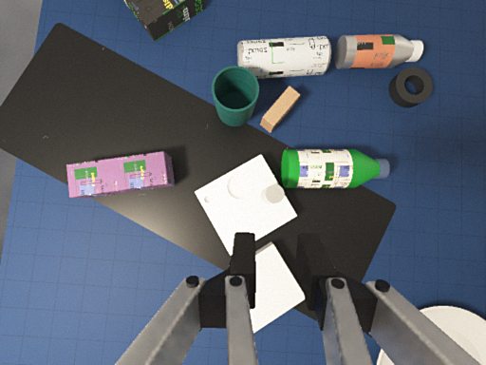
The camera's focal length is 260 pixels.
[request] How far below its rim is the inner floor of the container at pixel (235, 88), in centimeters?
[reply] about 7 centimeters
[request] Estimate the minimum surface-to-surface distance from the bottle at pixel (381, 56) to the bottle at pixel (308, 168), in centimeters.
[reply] about 13 centimeters
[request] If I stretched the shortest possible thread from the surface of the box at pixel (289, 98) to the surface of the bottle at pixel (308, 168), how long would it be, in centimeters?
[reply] about 4 centimeters
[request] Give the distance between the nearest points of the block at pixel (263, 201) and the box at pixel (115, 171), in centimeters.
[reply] about 4 centimeters
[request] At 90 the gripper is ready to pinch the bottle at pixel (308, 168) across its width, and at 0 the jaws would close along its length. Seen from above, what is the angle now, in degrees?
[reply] about 1°
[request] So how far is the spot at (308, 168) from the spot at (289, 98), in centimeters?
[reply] about 11 centimeters
